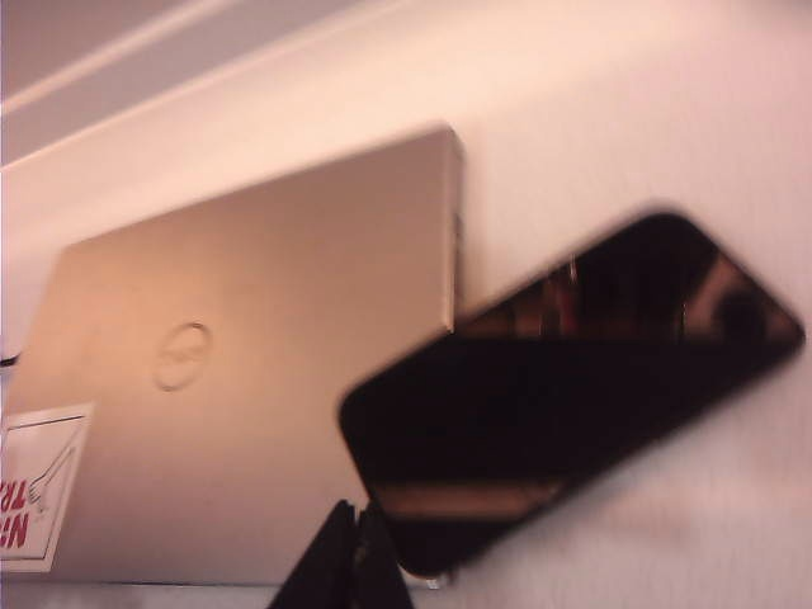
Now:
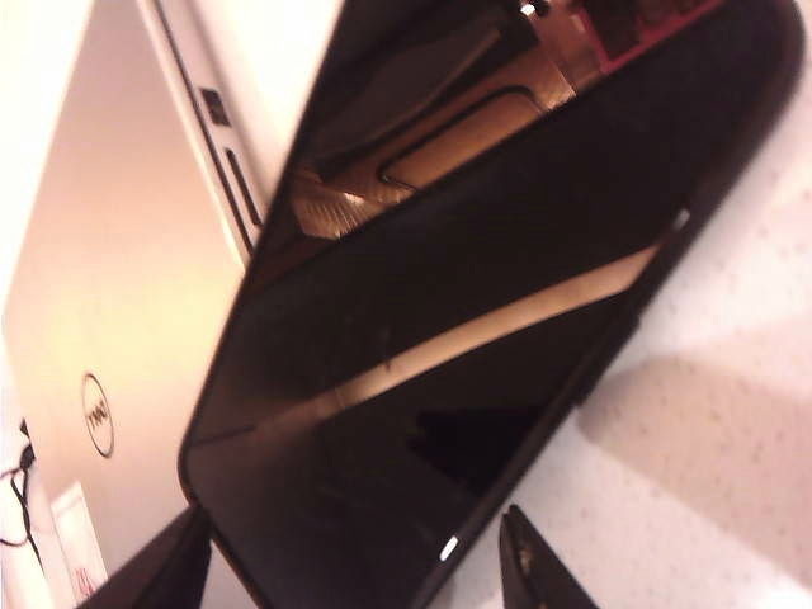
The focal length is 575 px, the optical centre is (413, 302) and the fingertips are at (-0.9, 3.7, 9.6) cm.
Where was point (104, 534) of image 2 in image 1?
[99, 455]
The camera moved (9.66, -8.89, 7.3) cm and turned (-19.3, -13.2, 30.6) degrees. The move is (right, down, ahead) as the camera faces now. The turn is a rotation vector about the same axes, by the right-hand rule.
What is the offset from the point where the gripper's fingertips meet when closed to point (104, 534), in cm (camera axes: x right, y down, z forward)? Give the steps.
Match in image 1: (99, 455)
Lens distortion: small
Without the rotation = (99, 455) rotated by (19.3, 13.2, -30.6) degrees = (319, 349)
Parallax in x = 319 − 104 = 215 px
Pixels from centre = 319 − 413 = -94 px
Depth = (focal length × move right − pixels from centre × move ahead) / parallax = (575 × 9.66 − (-94) × 7.3) / 215 = (5554.5 − (-686.2)) / 215 = 6240.7 / 215 = 29.0 cm
Right of the camera ≈ -15.4 cm
Down from the camera ≈ 11.6 cm
Offset = (right, down, depth) − fingertips = (-15.4, 11.6, 29.0) − (-0.9, 3.7, 9.6) = (-14.5, 7.9, 19.4) cm
Is that point where the fingertips would close? no
